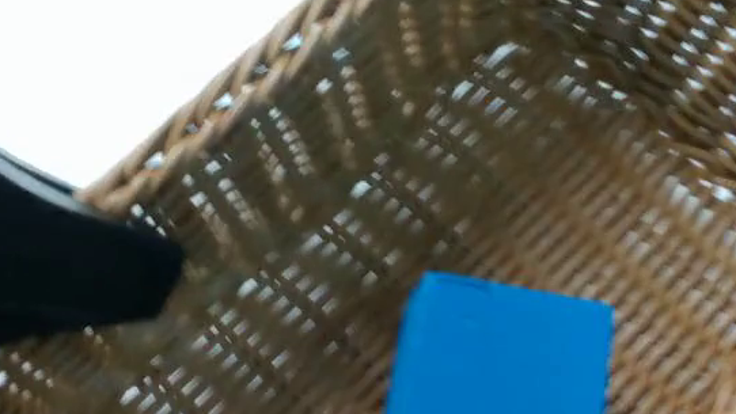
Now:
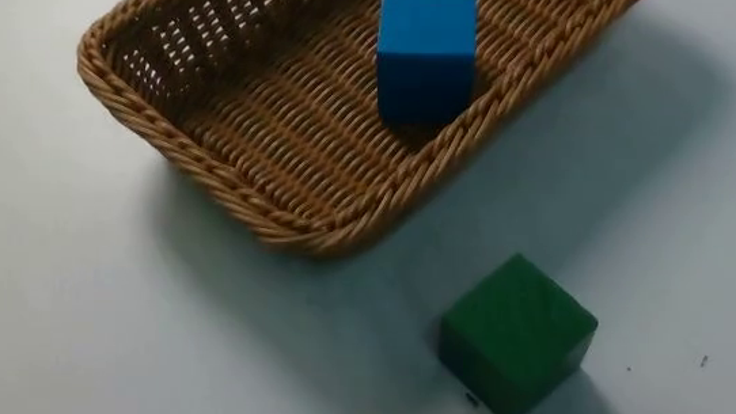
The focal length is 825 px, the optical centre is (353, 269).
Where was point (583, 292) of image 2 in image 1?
out of view
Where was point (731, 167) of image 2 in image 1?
out of view
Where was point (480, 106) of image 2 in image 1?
hidden
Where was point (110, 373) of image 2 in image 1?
out of view
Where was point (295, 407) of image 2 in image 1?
out of view
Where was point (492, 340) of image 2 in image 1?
out of view
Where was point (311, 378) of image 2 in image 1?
out of view
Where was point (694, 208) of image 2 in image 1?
out of view
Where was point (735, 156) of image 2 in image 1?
out of view
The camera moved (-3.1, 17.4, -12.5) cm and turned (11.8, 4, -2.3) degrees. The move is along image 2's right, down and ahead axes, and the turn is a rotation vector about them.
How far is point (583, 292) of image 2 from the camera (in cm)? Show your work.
Match in image 1: out of view, so can't triangulate
Depth ≈ 42.2 cm
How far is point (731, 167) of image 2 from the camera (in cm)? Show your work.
Match in image 1: out of view, so can't triangulate
Depth ≈ 45.5 cm
